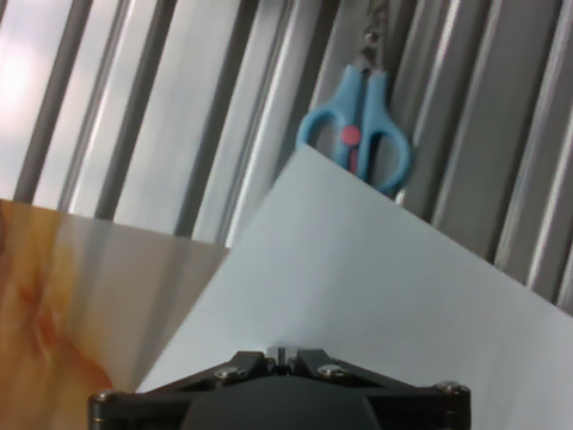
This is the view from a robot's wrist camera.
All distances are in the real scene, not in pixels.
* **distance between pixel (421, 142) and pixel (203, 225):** 121 mm.
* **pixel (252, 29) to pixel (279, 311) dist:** 143 mm.
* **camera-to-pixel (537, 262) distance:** 285 mm.
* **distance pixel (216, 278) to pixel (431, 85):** 149 mm.
